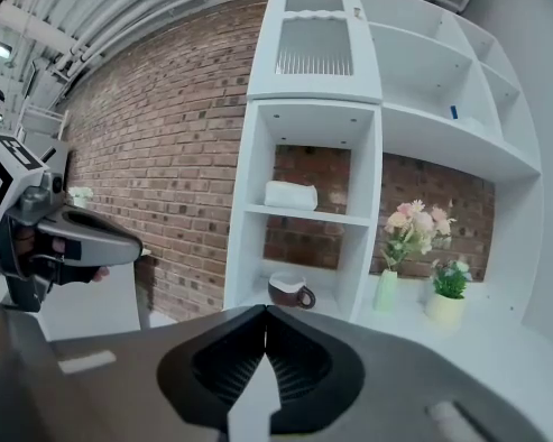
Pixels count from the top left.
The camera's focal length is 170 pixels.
The depth at the point at (302, 134) is 461 millimetres.
The distance separating the point at (302, 134) and the point at (267, 228) is roughly 361 millimetres.
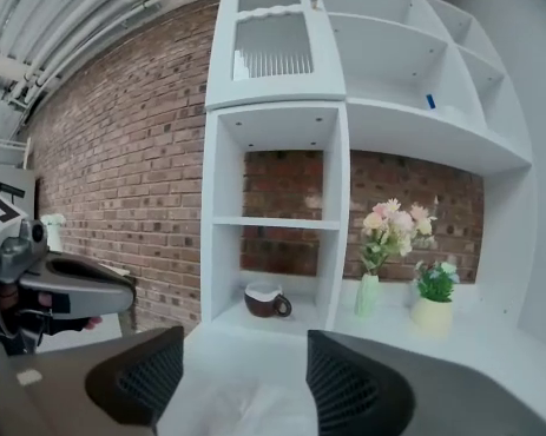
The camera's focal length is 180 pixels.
The depth at the point at (247, 182) is 672 millimetres.
The distance separating the point at (164, 250) and the point at (247, 182) is roughly 475 millimetres.
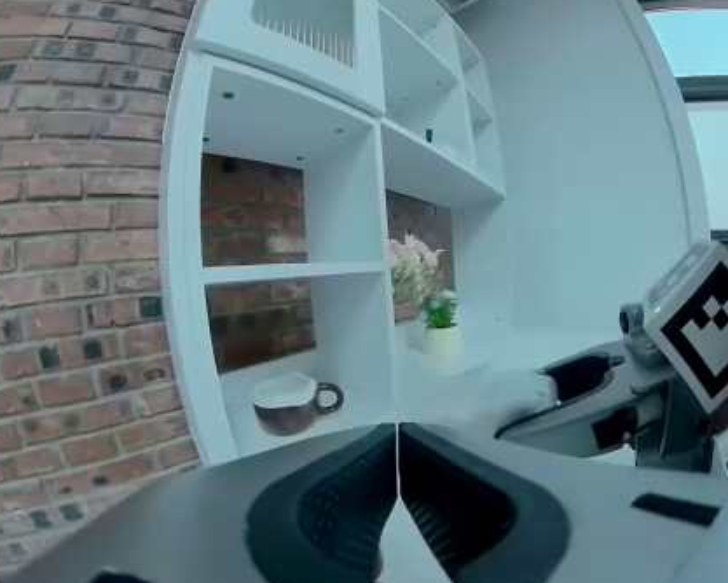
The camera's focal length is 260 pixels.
The depth at the point at (493, 304) is 955 millimetres.
The distance separating the point at (493, 304) and the point at (185, 428) is roughly 1030 millimetres.
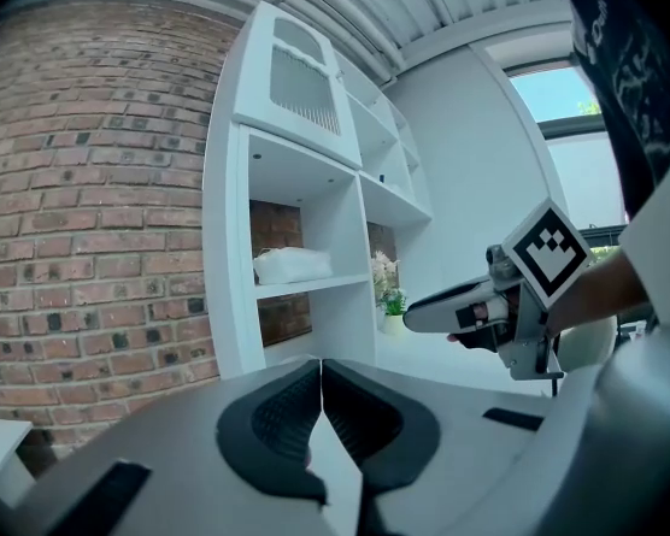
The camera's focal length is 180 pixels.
The depth at the point at (180, 317) is 351 millimetres.
The distance separating the point at (180, 317) and the point at (368, 137) is roughly 913 millimetres.
